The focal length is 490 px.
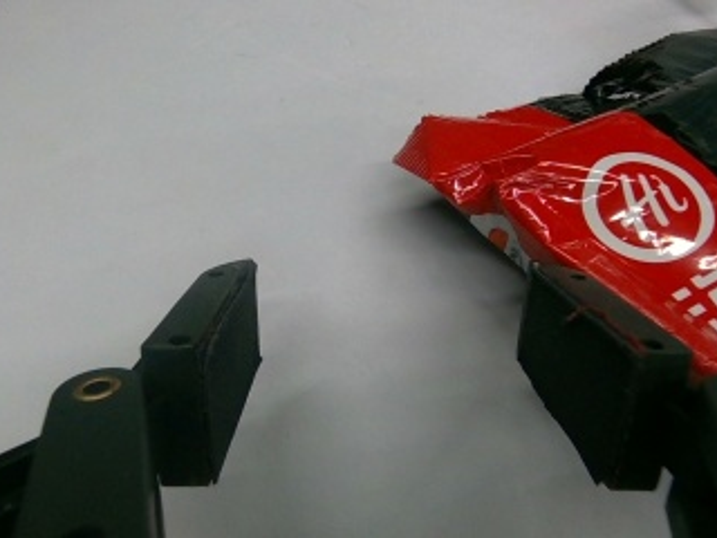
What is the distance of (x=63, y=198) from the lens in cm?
15.8

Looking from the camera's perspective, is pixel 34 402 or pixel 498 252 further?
pixel 498 252

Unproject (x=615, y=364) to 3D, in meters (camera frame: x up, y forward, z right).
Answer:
(-0.013, 0.069, 0.036)

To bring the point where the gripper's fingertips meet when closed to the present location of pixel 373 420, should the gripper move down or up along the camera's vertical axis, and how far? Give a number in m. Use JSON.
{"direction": "down", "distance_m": 0.028}

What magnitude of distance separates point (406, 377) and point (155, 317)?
0.069 meters

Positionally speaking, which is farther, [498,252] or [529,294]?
[498,252]

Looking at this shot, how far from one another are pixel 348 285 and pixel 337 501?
0.056 m

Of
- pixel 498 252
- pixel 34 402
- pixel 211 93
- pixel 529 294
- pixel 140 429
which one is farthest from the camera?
pixel 211 93

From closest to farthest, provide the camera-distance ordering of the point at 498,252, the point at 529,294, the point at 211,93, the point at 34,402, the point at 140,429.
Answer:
the point at 140,429 < the point at 529,294 < the point at 34,402 < the point at 498,252 < the point at 211,93

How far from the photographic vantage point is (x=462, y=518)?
0.336 ft

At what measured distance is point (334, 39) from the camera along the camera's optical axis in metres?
0.214

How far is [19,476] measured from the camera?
6.0cm

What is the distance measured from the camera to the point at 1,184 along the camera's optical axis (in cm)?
16.3

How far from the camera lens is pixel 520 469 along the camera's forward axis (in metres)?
0.108

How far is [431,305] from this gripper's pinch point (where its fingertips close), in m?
0.023

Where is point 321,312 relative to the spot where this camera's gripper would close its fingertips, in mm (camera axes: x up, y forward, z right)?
(-4, 18, -16)

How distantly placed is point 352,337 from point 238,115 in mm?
104

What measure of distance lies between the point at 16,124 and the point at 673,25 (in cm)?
27.5

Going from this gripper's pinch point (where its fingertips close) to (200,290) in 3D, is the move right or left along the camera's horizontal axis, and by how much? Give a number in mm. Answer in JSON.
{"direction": "left", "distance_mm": 34}

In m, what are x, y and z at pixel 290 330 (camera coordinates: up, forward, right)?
(-0.016, 0.128, -0.018)

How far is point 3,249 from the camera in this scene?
14.5 cm

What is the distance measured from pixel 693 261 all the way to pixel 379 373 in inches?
2.85

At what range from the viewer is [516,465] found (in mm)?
109

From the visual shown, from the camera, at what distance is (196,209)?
0.154 metres

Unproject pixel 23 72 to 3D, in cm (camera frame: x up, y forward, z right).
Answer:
(8.5, 20.4, -14.5)

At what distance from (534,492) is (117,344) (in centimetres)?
10.7

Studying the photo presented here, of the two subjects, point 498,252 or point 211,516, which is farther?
point 498,252
